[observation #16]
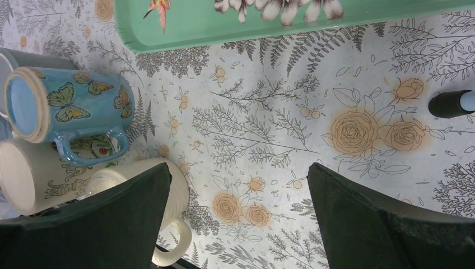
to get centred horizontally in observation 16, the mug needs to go right.
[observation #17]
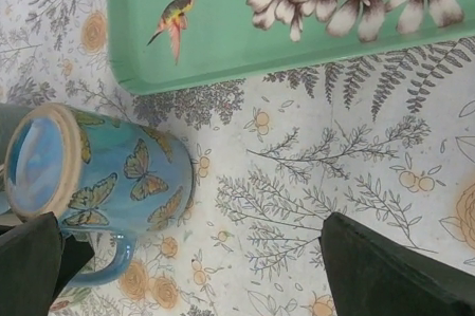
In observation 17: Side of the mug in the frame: left.
